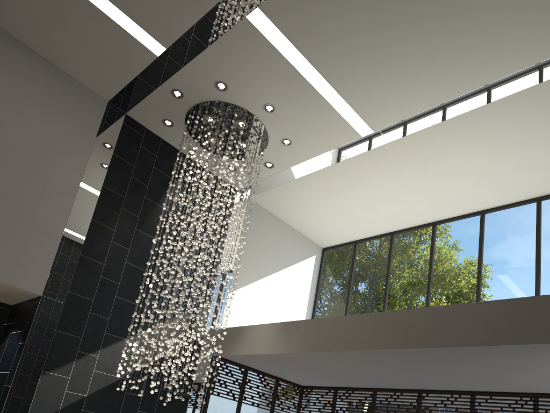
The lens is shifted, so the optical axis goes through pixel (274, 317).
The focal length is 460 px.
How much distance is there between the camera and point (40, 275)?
19.9ft

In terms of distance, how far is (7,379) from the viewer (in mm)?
5916

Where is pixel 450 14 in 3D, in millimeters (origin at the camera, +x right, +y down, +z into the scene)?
(1803, -3113, 4763)

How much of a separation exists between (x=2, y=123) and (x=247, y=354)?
15.0 ft

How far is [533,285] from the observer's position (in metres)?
6.95

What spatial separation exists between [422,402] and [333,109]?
4.63 m

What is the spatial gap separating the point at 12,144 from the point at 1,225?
1.09 meters

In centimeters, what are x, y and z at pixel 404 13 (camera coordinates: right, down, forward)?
(135, -318, 484)

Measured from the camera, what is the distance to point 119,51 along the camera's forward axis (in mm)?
6009

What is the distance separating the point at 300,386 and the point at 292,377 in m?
0.85

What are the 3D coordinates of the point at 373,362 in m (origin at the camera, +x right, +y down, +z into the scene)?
(1.35, 0.61, 6.35)

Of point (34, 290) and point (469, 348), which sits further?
point (34, 290)

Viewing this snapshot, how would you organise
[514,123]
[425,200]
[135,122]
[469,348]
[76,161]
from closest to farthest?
[469,348] → [514,123] → [76,161] → [135,122] → [425,200]

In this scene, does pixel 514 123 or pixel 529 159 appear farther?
pixel 529 159

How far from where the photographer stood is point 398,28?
5.00 metres

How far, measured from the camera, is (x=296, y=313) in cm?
958

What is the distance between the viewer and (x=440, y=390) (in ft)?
24.1

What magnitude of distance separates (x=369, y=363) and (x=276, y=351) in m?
1.38

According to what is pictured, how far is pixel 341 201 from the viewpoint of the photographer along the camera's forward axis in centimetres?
845

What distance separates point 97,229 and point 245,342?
280cm

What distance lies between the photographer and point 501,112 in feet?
19.2

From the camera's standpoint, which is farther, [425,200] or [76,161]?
[425,200]

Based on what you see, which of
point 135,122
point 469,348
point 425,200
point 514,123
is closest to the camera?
point 469,348
